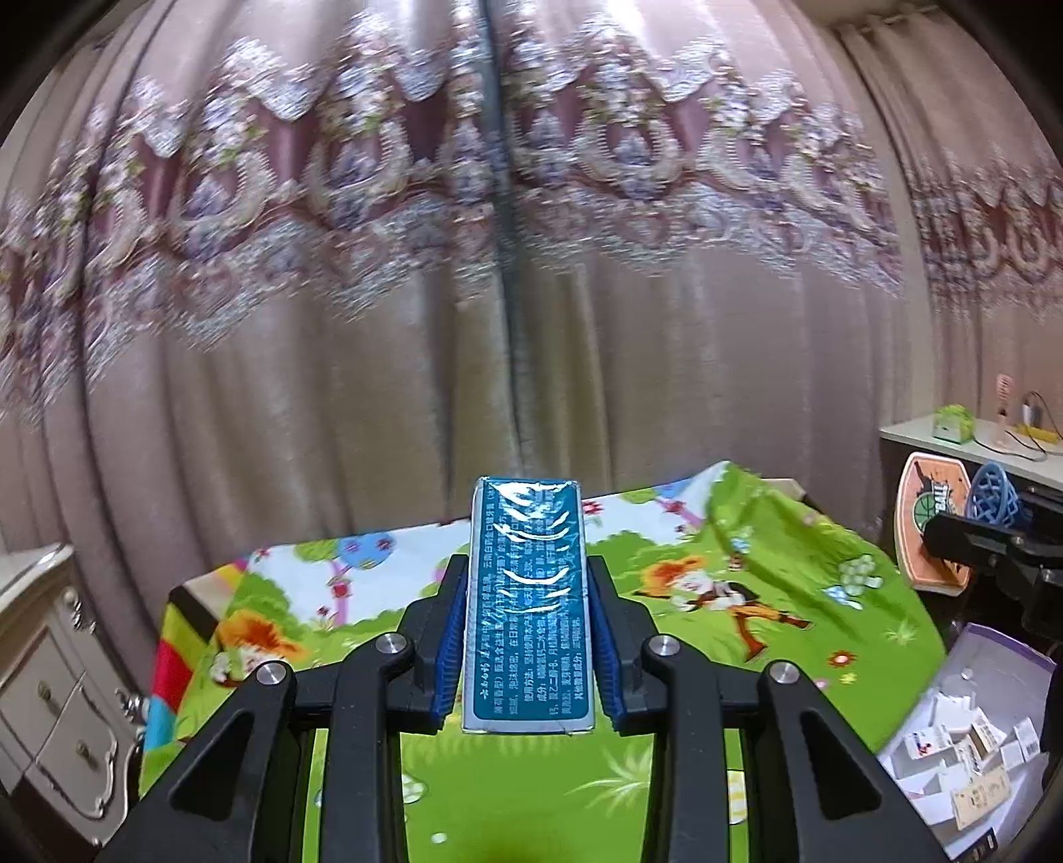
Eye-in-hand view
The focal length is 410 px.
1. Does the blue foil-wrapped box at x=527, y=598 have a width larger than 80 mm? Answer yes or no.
No
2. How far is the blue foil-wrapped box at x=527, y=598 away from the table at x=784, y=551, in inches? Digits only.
21.7
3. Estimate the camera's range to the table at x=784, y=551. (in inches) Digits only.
19.5
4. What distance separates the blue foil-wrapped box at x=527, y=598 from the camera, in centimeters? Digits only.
10.2
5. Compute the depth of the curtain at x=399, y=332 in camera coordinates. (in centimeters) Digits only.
59.3
